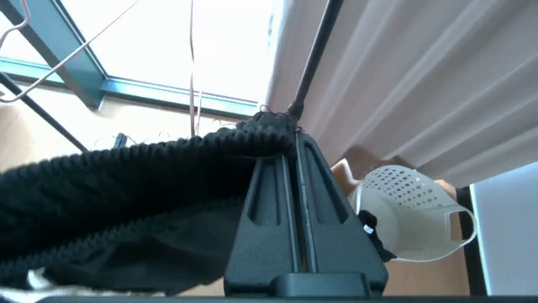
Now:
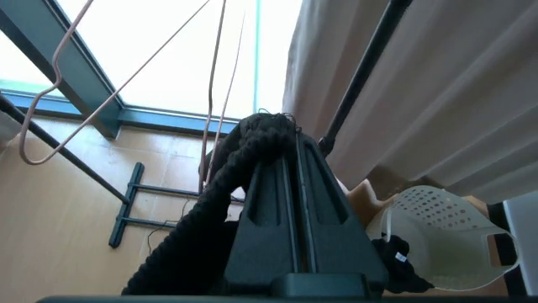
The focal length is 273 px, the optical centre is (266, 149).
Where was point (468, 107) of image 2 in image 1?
[436, 86]
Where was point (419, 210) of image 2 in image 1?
[391, 190]
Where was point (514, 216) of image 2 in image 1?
[478, 197]
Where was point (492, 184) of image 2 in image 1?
[459, 167]
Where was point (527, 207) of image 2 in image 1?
[490, 190]
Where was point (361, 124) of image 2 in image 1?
[336, 99]
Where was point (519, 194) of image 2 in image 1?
[484, 178]
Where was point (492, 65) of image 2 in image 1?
[455, 44]
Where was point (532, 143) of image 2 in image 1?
[493, 126]
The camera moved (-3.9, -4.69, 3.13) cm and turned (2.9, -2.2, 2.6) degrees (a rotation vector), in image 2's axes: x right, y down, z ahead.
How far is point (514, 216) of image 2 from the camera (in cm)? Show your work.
In image 1: (478, 197)
Lens distortion: too large to triangulate
Depth by eye ≈ 119.0 cm
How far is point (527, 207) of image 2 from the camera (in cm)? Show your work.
In image 1: (490, 190)
Lens distortion: too large to triangulate
Depth by eye ≈ 113.7 cm
